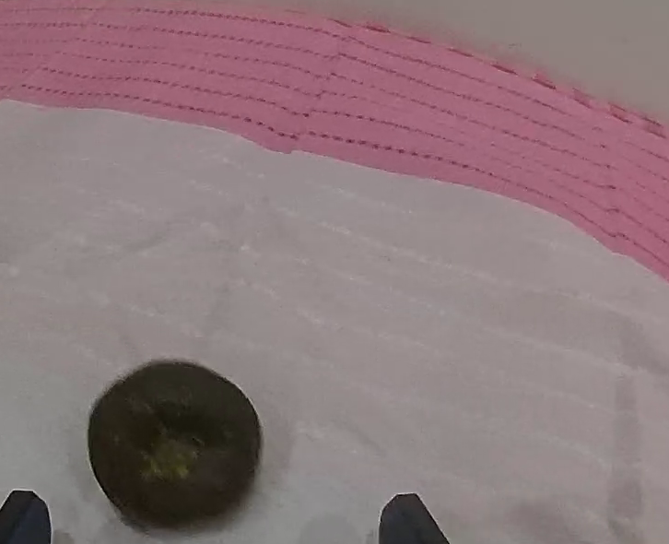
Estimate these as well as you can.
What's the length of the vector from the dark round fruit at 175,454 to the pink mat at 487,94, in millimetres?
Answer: The real-world distance between the dark round fruit at 175,454 and the pink mat at 487,94 is approximately 252 mm.
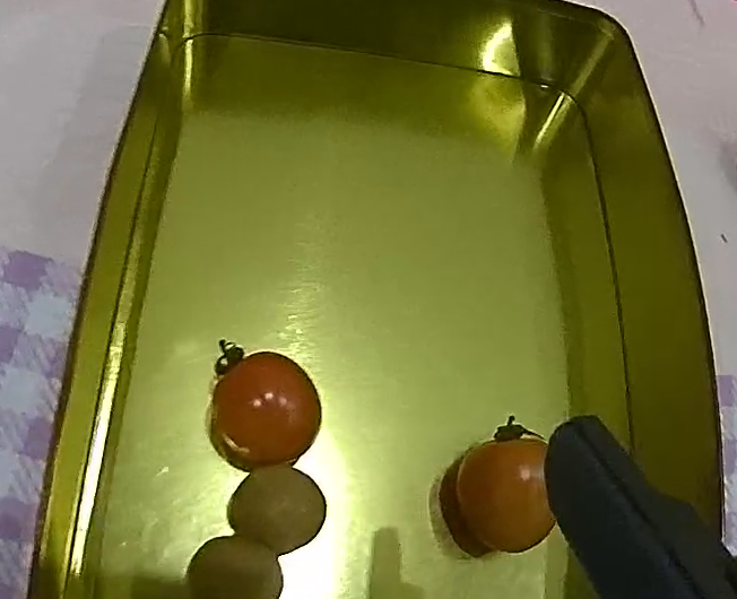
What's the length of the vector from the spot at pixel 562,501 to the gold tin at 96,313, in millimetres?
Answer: The real-world distance between the spot at pixel 562,501 and the gold tin at 96,313 is approximately 124 mm.
